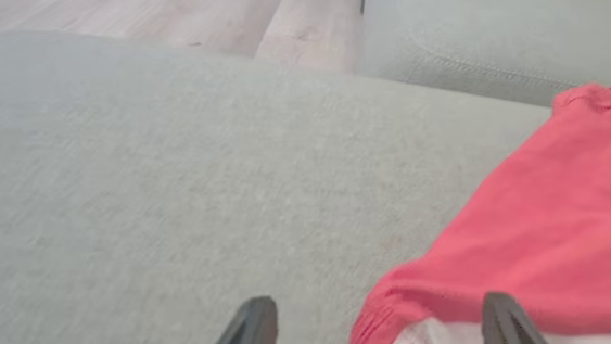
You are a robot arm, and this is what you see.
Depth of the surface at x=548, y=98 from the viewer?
63.0cm.
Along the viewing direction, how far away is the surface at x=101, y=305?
21.2cm.
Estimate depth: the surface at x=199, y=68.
41.8cm.
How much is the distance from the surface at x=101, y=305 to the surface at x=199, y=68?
24.1cm.
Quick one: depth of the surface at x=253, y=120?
34.8cm.
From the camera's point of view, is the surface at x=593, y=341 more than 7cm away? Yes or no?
Yes.
